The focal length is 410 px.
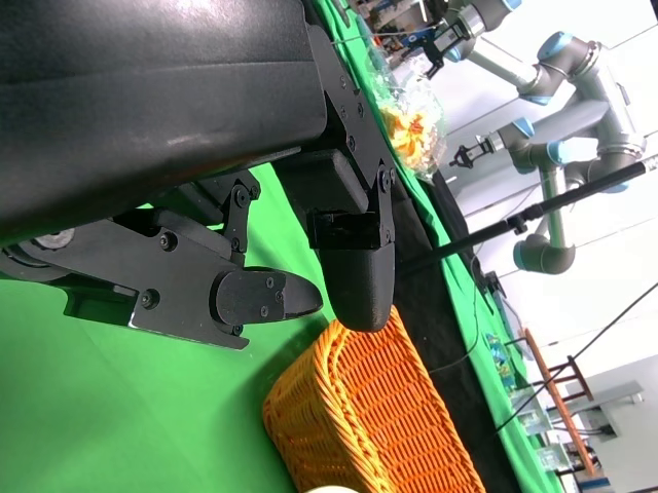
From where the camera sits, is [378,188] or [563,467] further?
[563,467]

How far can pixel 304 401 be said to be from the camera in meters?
0.280

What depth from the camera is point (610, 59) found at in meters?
1.277

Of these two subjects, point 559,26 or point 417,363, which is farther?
point 559,26

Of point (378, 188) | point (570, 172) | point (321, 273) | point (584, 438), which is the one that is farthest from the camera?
point (570, 172)

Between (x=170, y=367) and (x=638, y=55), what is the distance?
1.843 meters

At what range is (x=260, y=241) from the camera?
0.415 m

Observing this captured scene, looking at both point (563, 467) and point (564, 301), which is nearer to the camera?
point (563, 467)

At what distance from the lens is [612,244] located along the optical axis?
1.575 metres

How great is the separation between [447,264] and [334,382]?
0.609 metres

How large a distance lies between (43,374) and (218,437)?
0.118m

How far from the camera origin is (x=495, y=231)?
743 millimetres

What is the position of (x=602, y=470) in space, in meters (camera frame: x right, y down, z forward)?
(0.729, 0.611, 1.082)

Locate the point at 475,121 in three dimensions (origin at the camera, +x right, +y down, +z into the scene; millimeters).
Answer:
(542, -491, 1556)

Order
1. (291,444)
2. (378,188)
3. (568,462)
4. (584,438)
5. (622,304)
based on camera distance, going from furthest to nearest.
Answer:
1. (622,304)
2. (584,438)
3. (568,462)
4. (291,444)
5. (378,188)

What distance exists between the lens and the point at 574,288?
1626mm

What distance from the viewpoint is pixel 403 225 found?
2.625 feet

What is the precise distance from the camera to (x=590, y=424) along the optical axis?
1.200m

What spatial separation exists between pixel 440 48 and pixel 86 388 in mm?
934

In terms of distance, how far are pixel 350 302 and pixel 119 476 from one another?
16.3cm

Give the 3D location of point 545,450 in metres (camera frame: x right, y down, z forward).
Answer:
(0.469, 0.454, 0.888)

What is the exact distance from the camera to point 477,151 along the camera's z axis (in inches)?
48.26

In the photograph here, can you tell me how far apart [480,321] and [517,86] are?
793 mm
